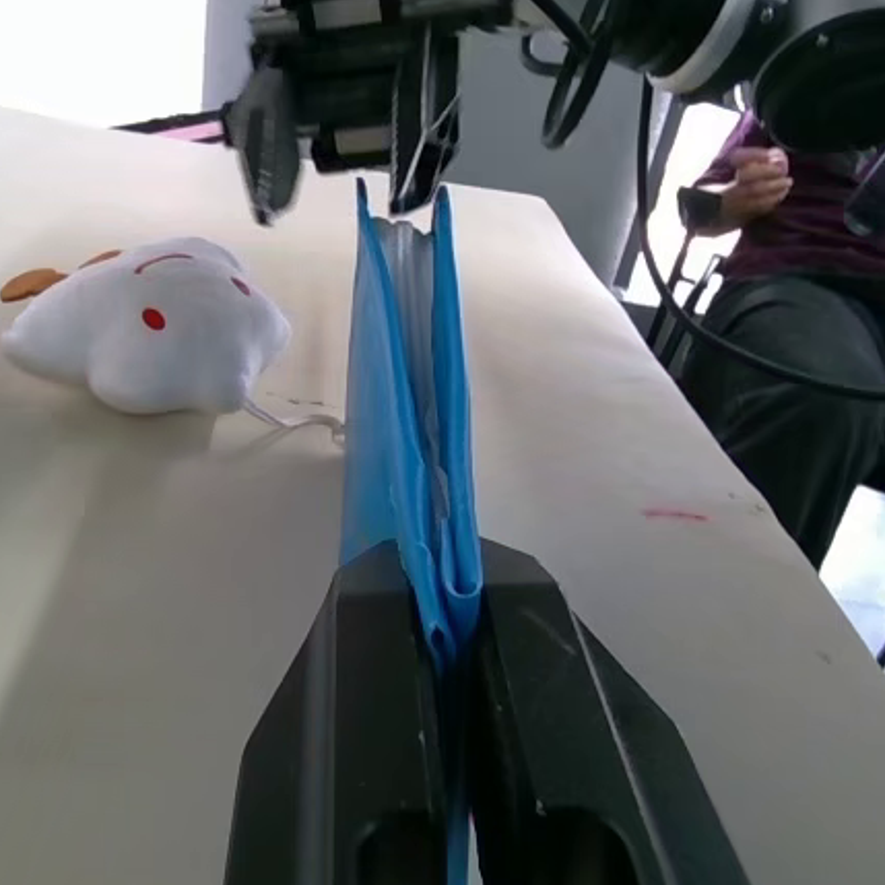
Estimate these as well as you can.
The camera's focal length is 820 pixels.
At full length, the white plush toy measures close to 3.3 inches.
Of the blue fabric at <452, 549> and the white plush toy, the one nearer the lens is the blue fabric.
